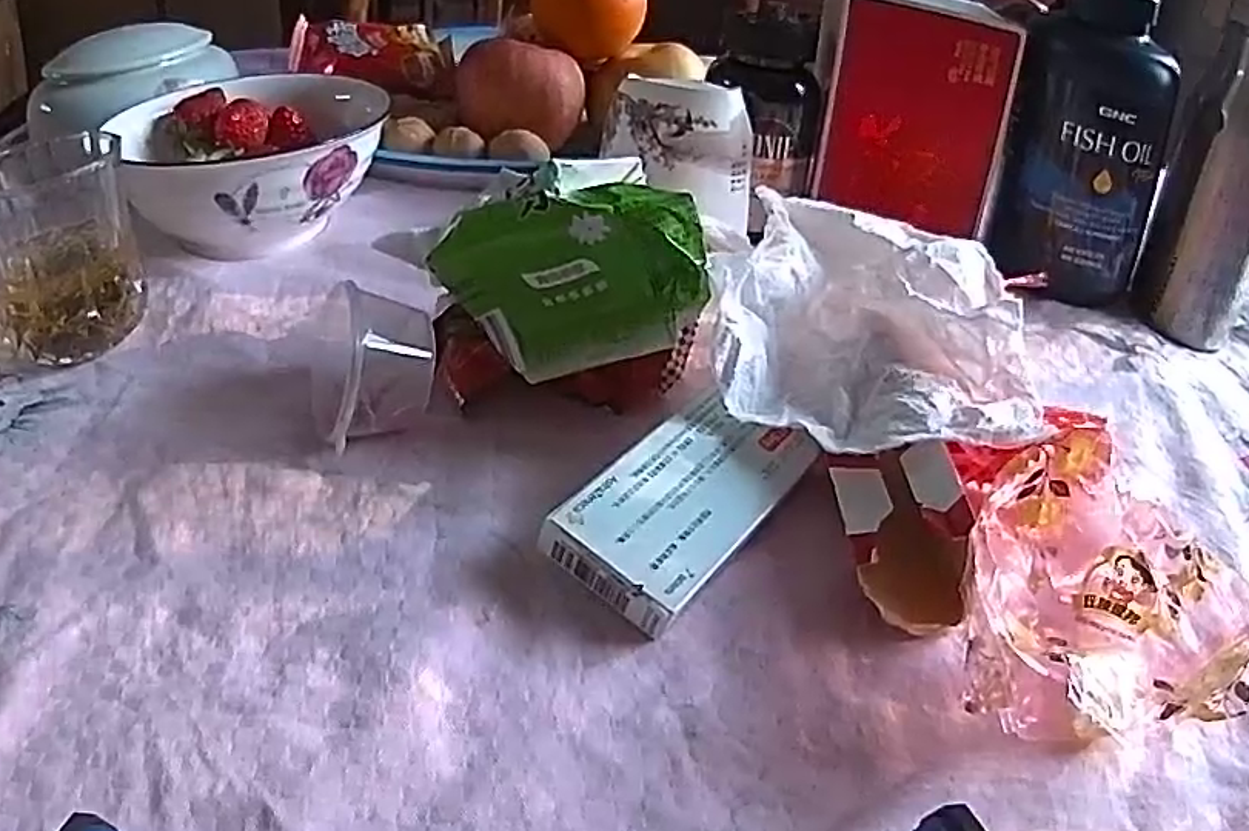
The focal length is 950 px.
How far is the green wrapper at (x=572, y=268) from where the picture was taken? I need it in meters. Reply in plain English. The green wrapper at (x=572, y=268) is at a depth of 0.30 meters.
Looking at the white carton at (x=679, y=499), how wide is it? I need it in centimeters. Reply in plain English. The span of the white carton at (x=679, y=499) from edge to edge is 5 centimeters.
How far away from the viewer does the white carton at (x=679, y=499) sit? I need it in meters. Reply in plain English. The z-distance from the camera to the white carton at (x=679, y=499) is 0.28 meters.
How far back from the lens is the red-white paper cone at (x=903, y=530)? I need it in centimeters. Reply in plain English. The depth of the red-white paper cone at (x=903, y=530) is 28 centimeters.
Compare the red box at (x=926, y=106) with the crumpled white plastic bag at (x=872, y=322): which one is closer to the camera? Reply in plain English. Of the red box at (x=926, y=106) and the crumpled white plastic bag at (x=872, y=322), the shallower in depth is the crumpled white plastic bag.
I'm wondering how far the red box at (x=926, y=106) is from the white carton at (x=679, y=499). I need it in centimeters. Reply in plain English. Measured in 3D, the distance from the white carton at (x=679, y=499) to the red box at (x=926, y=106) is 29 centimeters.
